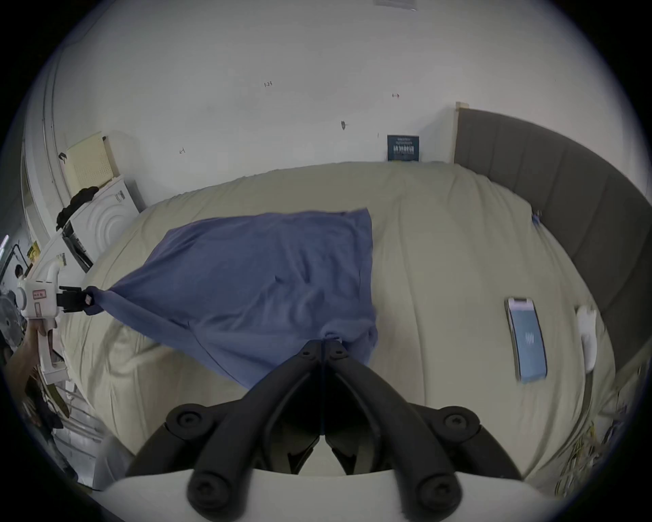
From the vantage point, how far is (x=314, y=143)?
2.897 ft

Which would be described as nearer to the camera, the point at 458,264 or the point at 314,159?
the point at 458,264

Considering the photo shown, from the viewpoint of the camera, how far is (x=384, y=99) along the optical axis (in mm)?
697

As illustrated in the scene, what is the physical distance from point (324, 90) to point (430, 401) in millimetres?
1122

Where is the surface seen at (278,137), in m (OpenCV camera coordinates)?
(-0.252, -0.647, 0.858)

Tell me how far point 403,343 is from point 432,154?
1.063m

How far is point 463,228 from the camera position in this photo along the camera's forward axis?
36.3cm

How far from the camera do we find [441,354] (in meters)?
0.202

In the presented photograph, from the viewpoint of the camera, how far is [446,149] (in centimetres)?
82.1

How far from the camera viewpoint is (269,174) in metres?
0.862

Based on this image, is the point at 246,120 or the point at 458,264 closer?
the point at 458,264

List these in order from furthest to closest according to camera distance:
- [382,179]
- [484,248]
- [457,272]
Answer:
[382,179], [484,248], [457,272]

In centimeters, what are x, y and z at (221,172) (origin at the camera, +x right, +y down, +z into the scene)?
(-63.6, -54.1, 98.0)

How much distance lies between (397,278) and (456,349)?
0.145m

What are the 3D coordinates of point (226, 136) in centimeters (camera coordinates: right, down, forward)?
(-55.6, -69.4, 83.7)

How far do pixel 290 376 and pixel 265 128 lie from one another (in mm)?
1098

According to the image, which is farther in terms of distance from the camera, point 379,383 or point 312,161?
point 312,161

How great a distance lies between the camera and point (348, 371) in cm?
7.7

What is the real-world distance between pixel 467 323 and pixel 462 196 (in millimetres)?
417

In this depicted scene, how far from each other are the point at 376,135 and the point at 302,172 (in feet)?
1.449

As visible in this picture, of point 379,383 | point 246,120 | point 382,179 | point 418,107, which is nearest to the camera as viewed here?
point 379,383

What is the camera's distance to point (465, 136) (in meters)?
0.613

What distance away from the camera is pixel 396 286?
0.944 feet
